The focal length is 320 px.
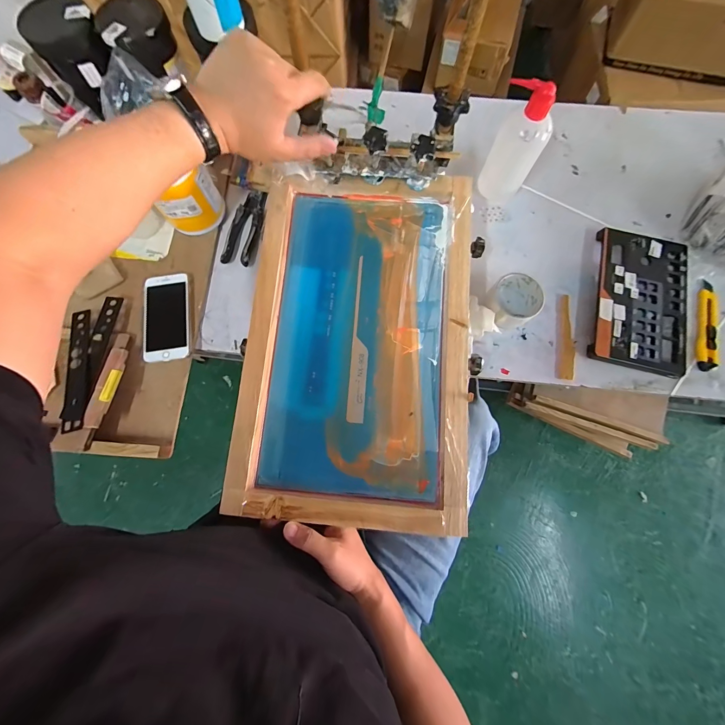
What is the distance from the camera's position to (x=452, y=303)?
44.0 centimetres

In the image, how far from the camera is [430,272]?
1.566ft

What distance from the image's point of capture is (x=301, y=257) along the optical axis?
487 millimetres

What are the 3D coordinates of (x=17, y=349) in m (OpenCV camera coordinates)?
(-0.236, -0.009, 0.217)

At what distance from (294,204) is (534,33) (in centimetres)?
200.5

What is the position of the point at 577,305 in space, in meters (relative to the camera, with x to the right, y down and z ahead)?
(0.378, -0.101, 0.557)

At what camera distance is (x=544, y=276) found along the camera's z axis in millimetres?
581

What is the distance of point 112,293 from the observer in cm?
55.6

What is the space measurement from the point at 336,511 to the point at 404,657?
0.184 metres

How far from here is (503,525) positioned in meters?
1.095

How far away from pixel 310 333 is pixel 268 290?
0.082 meters

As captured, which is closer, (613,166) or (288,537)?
(288,537)

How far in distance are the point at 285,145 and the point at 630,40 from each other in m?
1.282

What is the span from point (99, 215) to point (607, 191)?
2.679 feet

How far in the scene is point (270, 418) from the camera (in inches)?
17.26

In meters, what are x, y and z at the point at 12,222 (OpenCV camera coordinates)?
(-0.250, -0.100, 0.227)

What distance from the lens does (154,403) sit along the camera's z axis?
51.1cm

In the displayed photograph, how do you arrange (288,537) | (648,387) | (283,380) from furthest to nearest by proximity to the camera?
1. (648,387)
2. (283,380)
3. (288,537)

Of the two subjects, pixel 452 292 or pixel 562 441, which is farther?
pixel 562 441

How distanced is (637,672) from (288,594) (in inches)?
56.47

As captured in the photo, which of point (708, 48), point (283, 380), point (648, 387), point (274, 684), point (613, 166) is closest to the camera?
point (274, 684)

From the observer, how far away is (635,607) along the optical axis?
1.052m

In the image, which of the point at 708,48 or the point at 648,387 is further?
the point at 708,48
